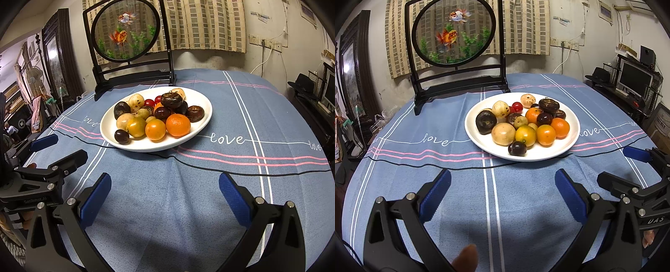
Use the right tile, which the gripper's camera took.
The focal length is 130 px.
How distant is the black-framed round goldfish screen at (454, 31) from the round table at (398, 167)? 43.8 cm
Distance between the white plate at (570, 144) and the dark plum at (517, 149) please 9.3 cm
Report the depth value at the round table at (398, 167). 19.9 cm
Is the dark plum at (517, 149) nearer the camera than the black-framed round goldfish screen at (454, 31), or is it the reverse? The dark plum
What distance is there between the surface at (526, 159) and the surface at (462, 218)? 12.6 cm
Give an estimate of the distance between the surface at (393, 98) and the surface at (527, 120). 144.1 cm
From the camera's viewpoint, is the white plate at (570, 144) closer in than the surface at (497, 214)? No
Estimate depth: the surface at (508, 184). 19.0 cm
